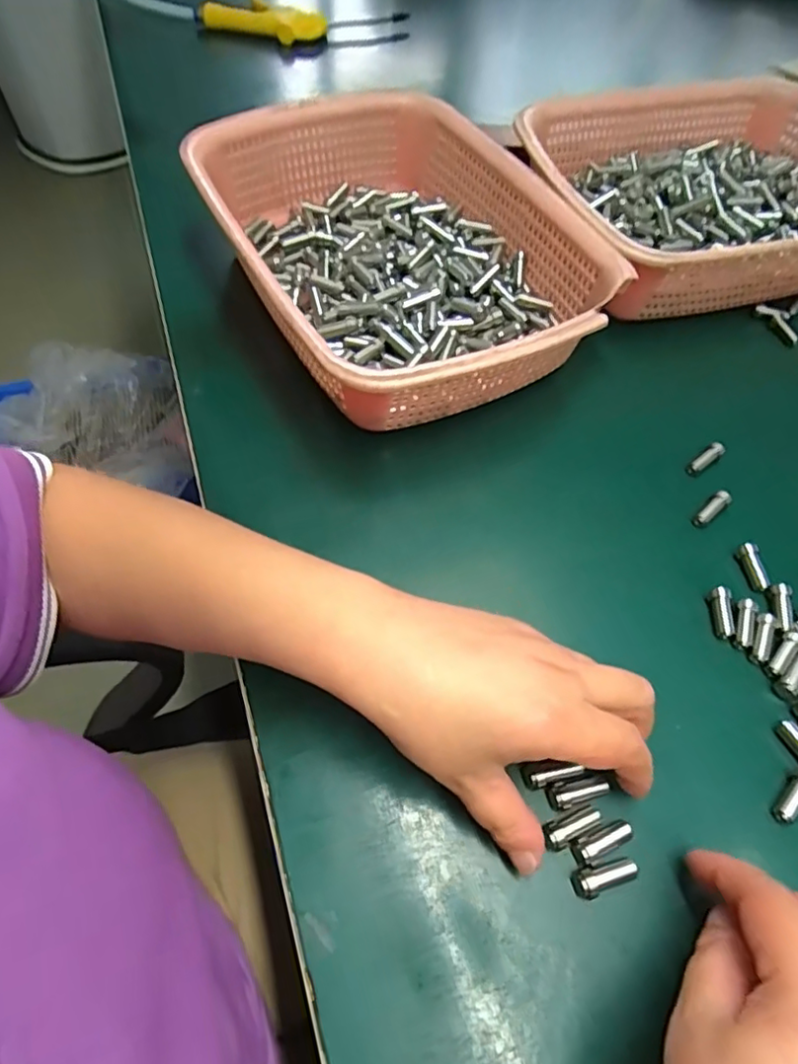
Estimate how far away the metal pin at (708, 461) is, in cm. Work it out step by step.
Endpoints: (689, 475), (722, 444)
Physical size ≈ 2.9 cm
Apparent size = √((722 - 689)² + (475 - 444)²) = 45 px
Focal length ≈ 600 px
Depth = focal length · physical size / apparent size = 600 · 2.9 / 45 = 38.7 cm
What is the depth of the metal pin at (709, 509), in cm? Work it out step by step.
Endpoints: (728, 492), (694, 526)
Physical size ≈ 2.9 cm
Apparent size = √((728 - 694)² + (526 - 492)²) = 48 px
Depth = focal length · physical size / apparent size = 600 · 2.9 / 48 = 36.2 cm
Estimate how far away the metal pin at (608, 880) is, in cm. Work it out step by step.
Endpoints: (572, 885), (638, 871)
Physical size ≈ 2.9 cm
Apparent size = √((638 - 572)² + (885 - 871)²) = 67 px
Depth = focal length · physical size / apparent size = 600 · 2.9 / 67 = 26.0 cm
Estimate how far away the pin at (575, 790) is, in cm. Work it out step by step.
Endpoints: (548, 801), (607, 780)
Physical size ≈ 2.9 cm
Apparent size = √((607 - 548)² + (801 - 780)²) = 63 px
Depth = focal length · physical size / apparent size = 600 · 2.9 / 63 = 27.6 cm
